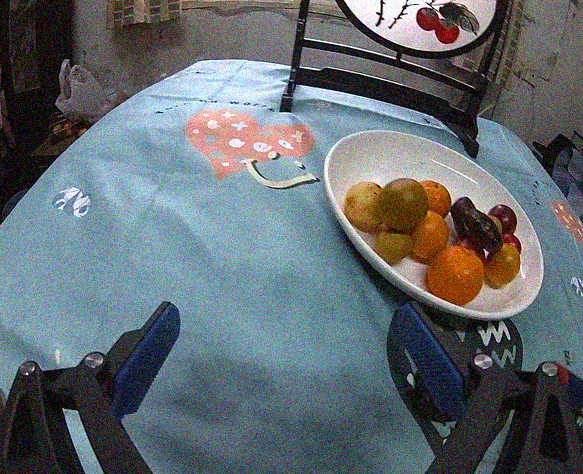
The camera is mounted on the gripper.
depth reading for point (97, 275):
16 cm
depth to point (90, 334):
14 cm
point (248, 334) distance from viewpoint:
16 cm
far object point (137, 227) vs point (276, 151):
Point (276, 151)
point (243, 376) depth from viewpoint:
14 cm
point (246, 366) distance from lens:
15 cm
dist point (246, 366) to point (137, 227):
14 cm
